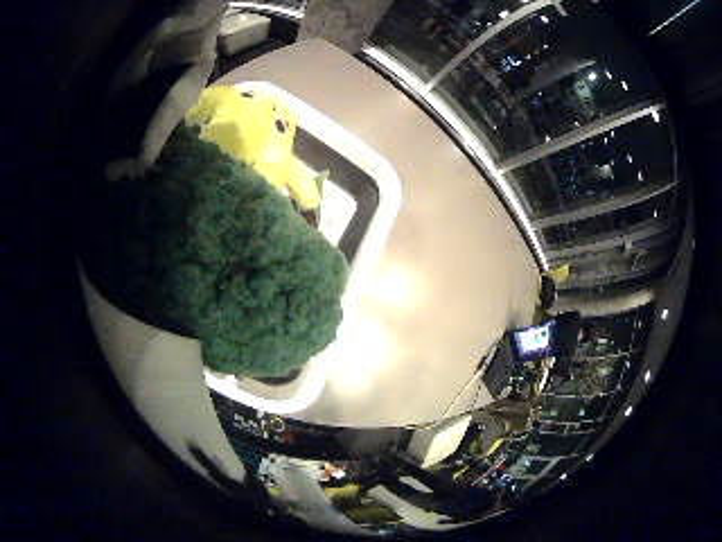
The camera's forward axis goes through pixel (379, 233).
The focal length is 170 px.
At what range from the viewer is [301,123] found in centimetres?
21.3

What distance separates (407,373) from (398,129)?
66.1cm

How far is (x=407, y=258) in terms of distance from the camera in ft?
1.28

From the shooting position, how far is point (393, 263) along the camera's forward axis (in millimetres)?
369

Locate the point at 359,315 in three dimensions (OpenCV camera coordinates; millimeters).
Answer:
(-45, 173, 309)

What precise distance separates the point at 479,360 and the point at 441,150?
791 mm

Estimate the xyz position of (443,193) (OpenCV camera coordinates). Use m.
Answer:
(0.188, -0.106, 0.502)

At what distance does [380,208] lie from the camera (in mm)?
239

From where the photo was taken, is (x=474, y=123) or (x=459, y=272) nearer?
(x=459, y=272)

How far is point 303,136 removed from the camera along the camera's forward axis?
0.762ft

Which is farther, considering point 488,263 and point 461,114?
point 461,114

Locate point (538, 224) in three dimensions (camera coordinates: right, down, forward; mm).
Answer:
(2481, -43, 2083)

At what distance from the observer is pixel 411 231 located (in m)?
0.41

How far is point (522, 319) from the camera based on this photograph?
0.71 metres

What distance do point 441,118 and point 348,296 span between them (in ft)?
5.80

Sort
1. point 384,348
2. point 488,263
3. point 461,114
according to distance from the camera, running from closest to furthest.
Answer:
point 384,348
point 488,263
point 461,114

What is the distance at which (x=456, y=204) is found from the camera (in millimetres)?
528

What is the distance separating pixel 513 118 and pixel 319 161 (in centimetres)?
475.9

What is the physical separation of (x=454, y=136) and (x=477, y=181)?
117.2cm

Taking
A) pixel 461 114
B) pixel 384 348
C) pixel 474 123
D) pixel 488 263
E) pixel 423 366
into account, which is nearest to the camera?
pixel 384 348

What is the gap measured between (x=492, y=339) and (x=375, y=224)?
28.32 inches

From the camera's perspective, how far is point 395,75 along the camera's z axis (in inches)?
48.21

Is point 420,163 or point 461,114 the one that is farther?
point 461,114
